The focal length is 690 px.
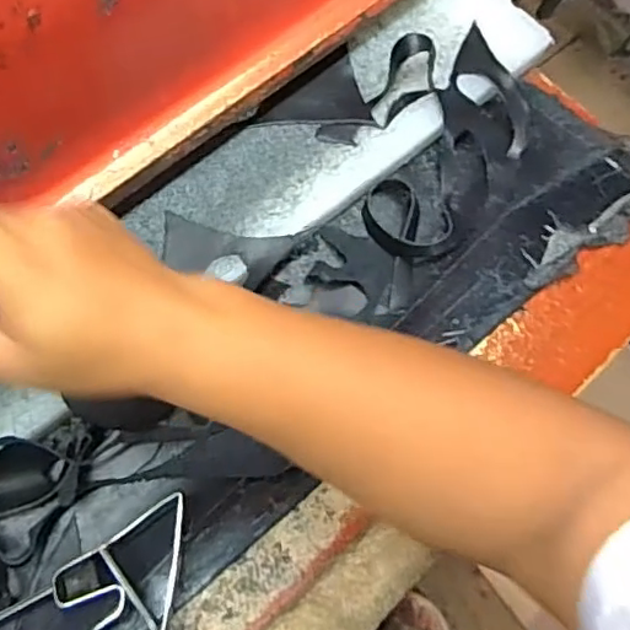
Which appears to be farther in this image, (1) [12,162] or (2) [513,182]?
(2) [513,182]

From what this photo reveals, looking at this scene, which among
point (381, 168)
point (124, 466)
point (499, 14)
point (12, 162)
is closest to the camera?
point (12, 162)

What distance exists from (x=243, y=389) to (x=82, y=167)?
0.735ft

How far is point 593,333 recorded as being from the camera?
0.557 metres

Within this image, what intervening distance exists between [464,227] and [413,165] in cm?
7.5

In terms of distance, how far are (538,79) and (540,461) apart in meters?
0.451

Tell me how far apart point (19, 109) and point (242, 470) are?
0.281 meters

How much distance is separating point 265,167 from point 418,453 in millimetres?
292

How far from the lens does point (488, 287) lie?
0.550 meters

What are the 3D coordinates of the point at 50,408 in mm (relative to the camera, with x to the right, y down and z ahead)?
(-181, 62, 463)

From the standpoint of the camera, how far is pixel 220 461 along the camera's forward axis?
0.490 metres

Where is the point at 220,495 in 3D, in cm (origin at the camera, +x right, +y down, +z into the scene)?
(-6.7, 12.0, 48.6)

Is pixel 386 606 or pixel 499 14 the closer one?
pixel 386 606

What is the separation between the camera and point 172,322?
0.289 metres

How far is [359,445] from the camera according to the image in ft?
1.054

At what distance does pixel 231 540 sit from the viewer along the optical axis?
47.2 centimetres

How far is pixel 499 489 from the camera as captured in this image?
0.316m

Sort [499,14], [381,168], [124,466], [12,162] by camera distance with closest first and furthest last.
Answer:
[12,162]
[124,466]
[381,168]
[499,14]

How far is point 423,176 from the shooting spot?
1.967ft

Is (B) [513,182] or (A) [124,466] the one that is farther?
(B) [513,182]

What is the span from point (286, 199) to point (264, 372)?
0.251m

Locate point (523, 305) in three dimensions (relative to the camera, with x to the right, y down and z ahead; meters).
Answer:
(0.156, -0.011, 0.557)

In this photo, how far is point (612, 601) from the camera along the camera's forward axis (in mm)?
277
